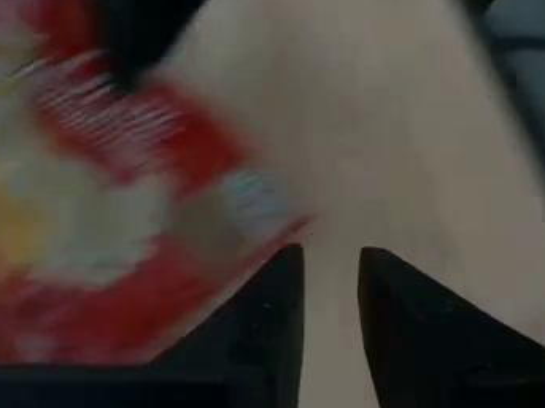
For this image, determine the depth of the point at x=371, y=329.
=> 93 mm
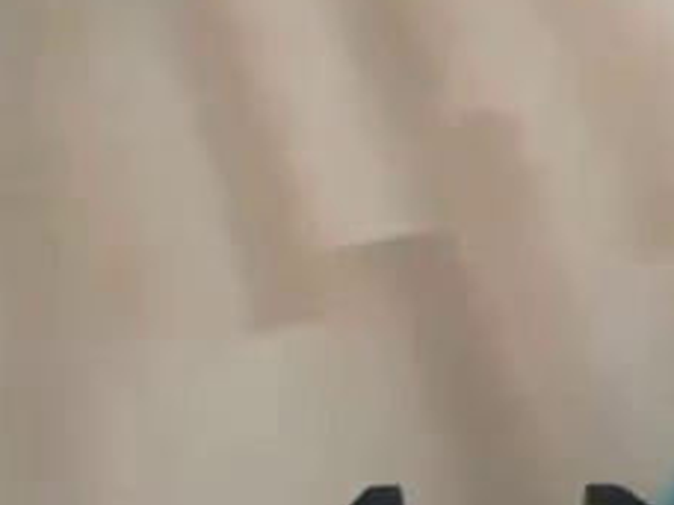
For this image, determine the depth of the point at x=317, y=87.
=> 394 mm
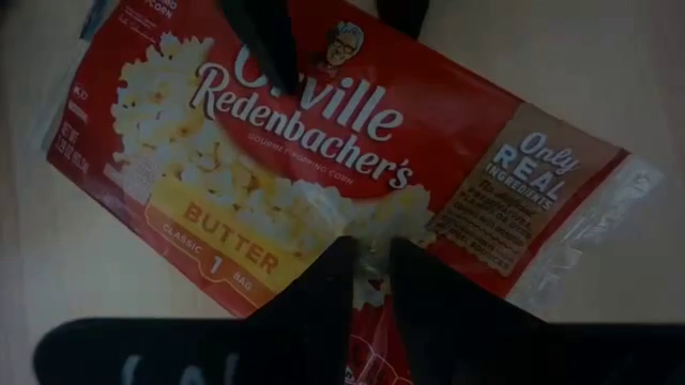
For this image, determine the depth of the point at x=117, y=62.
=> 111 mm
